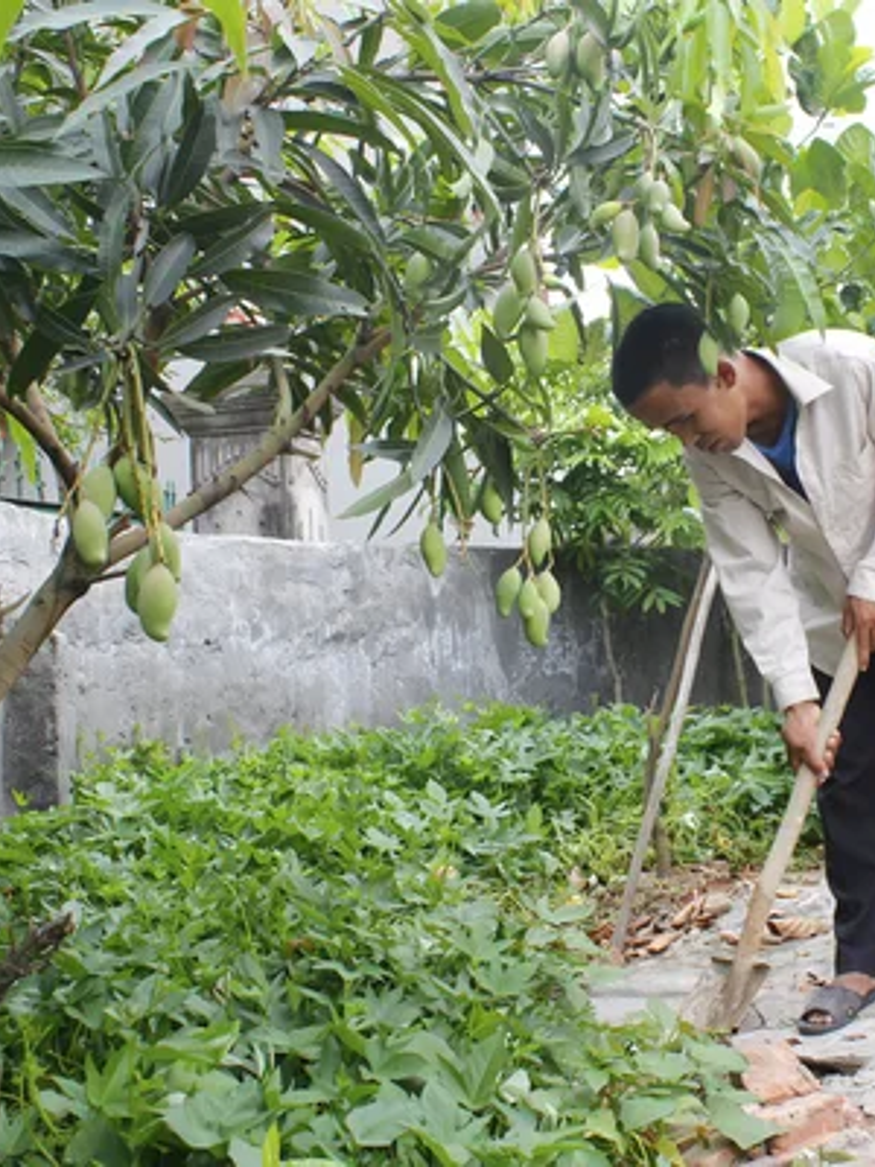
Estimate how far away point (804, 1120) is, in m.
2.35
